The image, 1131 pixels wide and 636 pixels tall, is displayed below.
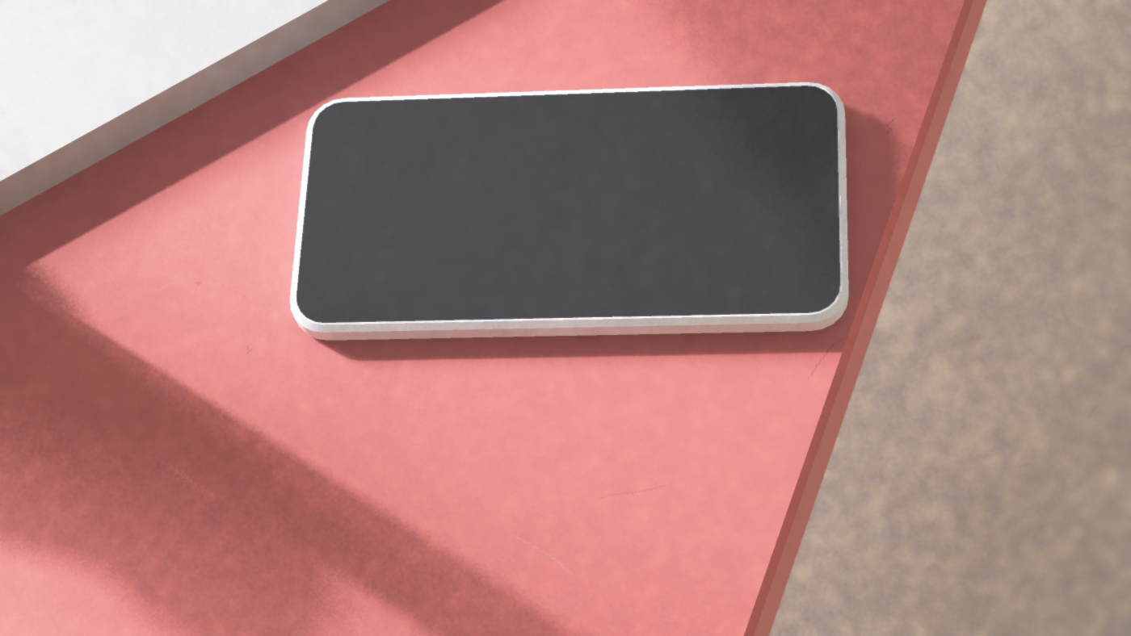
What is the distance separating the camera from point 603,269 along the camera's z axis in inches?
21.28

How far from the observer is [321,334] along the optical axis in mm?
547

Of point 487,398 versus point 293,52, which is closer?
point 487,398

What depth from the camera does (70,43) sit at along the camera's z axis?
58.4 cm

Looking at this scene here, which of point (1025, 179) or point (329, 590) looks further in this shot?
point (1025, 179)

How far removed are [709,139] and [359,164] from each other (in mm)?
92

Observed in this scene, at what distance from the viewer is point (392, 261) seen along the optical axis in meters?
0.55

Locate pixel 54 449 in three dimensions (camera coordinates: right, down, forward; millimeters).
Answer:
(-131, 34, 549)

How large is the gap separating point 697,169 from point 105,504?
0.17m

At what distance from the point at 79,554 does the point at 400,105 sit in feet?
0.47

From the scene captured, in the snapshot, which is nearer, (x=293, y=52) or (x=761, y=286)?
(x=761, y=286)

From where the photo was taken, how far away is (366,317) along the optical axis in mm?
543

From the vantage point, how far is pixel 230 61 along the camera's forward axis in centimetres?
57.8

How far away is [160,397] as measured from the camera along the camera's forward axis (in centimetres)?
55.1

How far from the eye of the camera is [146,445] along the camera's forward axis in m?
0.55

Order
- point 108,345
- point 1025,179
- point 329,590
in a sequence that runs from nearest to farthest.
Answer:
point 329,590
point 108,345
point 1025,179

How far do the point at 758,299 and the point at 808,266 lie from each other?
0.01 metres

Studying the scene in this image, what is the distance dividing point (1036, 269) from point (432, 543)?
96.9 cm

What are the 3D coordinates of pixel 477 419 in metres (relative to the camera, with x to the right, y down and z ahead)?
(-0.022, 0.025, 0.537)

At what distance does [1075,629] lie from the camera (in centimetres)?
132.1

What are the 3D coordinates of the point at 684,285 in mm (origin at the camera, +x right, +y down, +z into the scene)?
(30, -8, 536)

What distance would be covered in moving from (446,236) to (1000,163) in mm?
972

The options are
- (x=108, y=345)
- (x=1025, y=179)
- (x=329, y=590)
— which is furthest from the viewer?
(x=1025, y=179)
